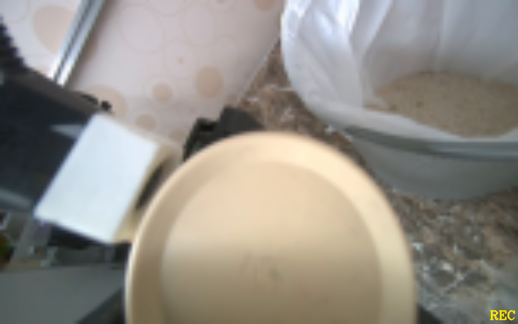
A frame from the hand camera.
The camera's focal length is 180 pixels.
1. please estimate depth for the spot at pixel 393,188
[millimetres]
318 millimeters
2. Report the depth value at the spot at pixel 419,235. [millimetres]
283 millimeters
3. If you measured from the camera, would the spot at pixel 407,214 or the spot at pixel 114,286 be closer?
the spot at pixel 407,214
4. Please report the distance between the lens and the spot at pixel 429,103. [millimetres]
300 millimeters
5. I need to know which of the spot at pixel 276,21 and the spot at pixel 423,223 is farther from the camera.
the spot at pixel 276,21
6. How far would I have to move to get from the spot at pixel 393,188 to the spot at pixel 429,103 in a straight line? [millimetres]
142 millimeters
